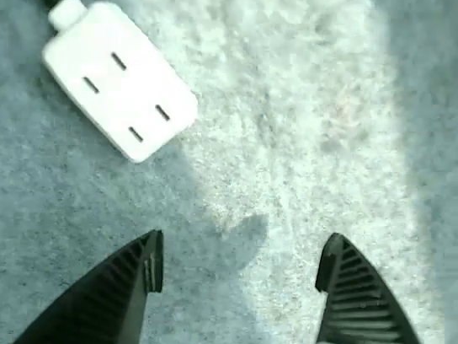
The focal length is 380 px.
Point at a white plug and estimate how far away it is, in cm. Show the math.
Position in the image: (101, 58)
Opposite edges: (55, 7), (171, 139)
Size in pixels = √((171 - 55)² + (139 - 7)²) = 176 px
True size ≈ 5.6 cm
Distance from the camera = focal length · true size / size in pixels = 380 · 5.6 / 176 = 12.1 cm
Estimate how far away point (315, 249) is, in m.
0.17
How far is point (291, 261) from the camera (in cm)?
17.8
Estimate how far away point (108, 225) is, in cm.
17.1
